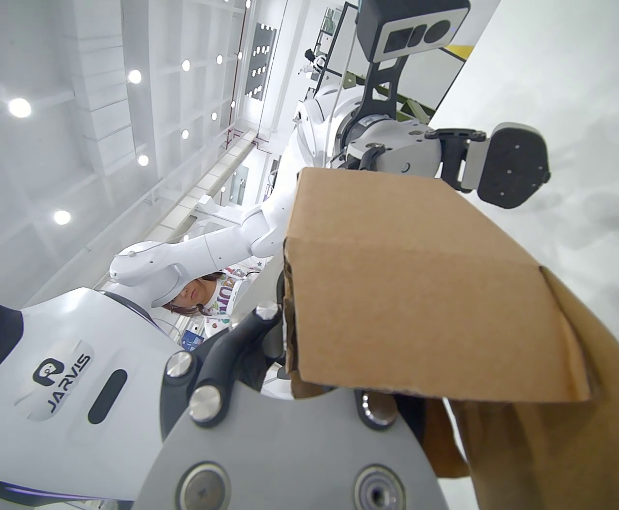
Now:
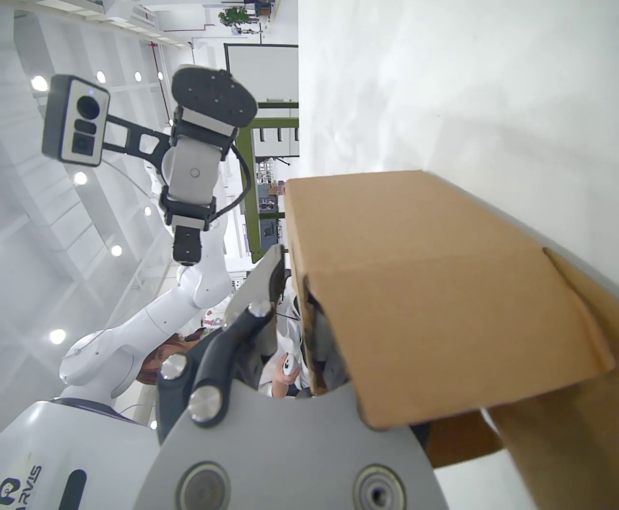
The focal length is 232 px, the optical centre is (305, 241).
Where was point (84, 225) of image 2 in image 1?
[122, 123]
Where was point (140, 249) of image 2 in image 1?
[164, 168]
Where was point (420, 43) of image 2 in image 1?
out of view
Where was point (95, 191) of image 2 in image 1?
[144, 94]
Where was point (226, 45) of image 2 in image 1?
[346, 5]
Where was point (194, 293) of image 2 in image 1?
[257, 240]
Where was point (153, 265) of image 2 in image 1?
[171, 188]
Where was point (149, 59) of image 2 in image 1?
out of view
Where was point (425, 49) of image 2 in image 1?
out of view
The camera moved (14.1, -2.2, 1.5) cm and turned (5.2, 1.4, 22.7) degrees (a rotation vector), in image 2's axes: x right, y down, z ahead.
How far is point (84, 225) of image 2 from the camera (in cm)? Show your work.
Match in image 1: (122, 123)
Lens distortion: too large to triangulate
Estimated depth ≈ 398.2 cm
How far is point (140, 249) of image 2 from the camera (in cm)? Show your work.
Match in image 1: (164, 168)
Lens distortion: small
With the camera's turn undone = (164, 168) rotated by (-5.2, -1.4, -22.7) degrees = (145, 250)
Disparity in x = 145 - 140 = 5 px, too small to triangulate
Estimated depth ≈ 487.0 cm
